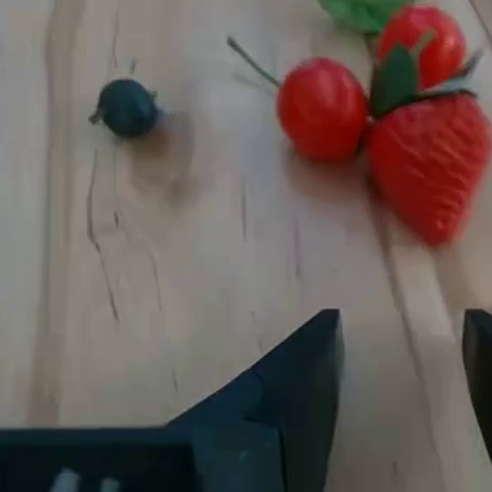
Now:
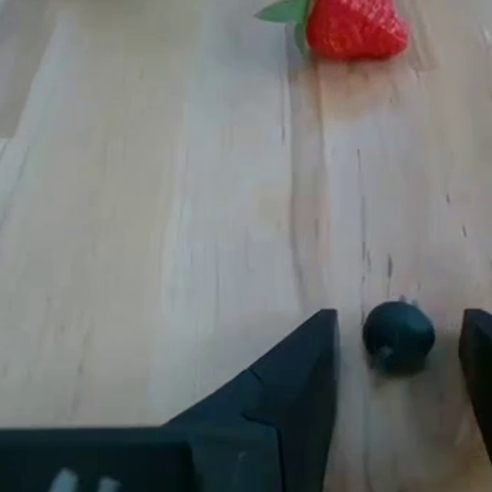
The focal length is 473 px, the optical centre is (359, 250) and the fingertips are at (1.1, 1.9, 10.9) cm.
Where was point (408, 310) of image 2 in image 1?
[137, 89]
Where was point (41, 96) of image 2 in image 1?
out of view
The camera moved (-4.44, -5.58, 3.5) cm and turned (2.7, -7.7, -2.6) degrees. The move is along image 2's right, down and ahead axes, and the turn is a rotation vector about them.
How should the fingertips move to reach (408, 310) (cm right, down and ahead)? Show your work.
In image 1: (137, 89)
Lens distortion: small
Corrected for the turn = (137, 89) rotated by (-2.7, 7.7, 2.6) degrees = (219, 113)
Parallax in y = 113 - 310 = -197 px
Pixels from centre = 113 - 250 = -137 px
Depth = (focal length * move down - pixels from centre * move ahead) / parallax = (473 * (-5.58) - (-137) * 3.5) / (-197) = (-2639.34 - (-479.5)) / (-197) = -2159.84 / (-197) = 11.0 cm
Right of the camera = (x - centre x) * depth / focal length = (408 - 359) * 11.0 / 473 = 1.1 cm
Down from the camera = (y - centre y) * depth / focal length = (310 - 250) * 11.0 / 473 = 1.4 cm
From the fingertips = (right, down, depth) - fingertips = (1.1, 1.4, 11.0) - (1.1, 1.9, 10.9) = (0.0, -0.5, 0.1) cm
Between the fingers? yes
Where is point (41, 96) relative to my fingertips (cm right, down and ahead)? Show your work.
In image 1: out of view, so can't triangulate
Estimated depth ~ 14.8 cm
Right of the camera ~ -10.1 cm
Down from the camera ~ -4.9 cm
From the fingertips = (right, down, depth) - fingertips = (-10.1, -4.9, 14.8) - (1.1, 1.9, 10.9) = (-11.2, -6.8, 3.9) cm
Between the fingers? no
